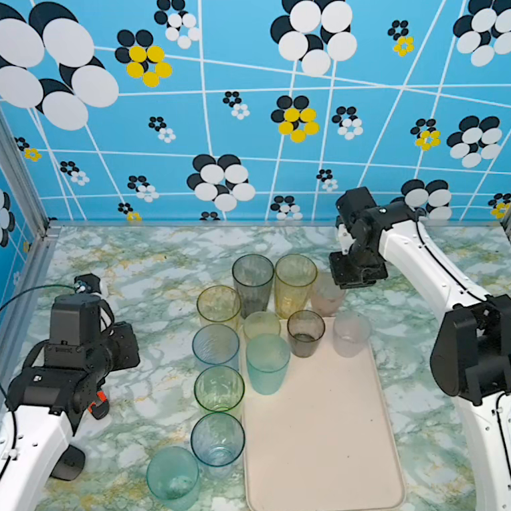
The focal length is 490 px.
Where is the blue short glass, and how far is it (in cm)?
(213, 344), 92.9 cm
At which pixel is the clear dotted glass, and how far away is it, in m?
(350, 332), 1.009 m
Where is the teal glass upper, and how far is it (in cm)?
(269, 358), 93.9 cm
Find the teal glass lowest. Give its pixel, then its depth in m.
(174, 476), 0.843 m
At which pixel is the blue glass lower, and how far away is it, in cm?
(217, 444), 86.0 cm
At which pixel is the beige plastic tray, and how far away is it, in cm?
(313, 445), 87.7 cm
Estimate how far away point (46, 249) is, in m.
1.21
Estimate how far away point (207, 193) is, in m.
1.21
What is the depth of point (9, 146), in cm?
106.8
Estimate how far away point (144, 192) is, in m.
1.21
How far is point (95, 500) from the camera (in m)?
0.83
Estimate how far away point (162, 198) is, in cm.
122.9
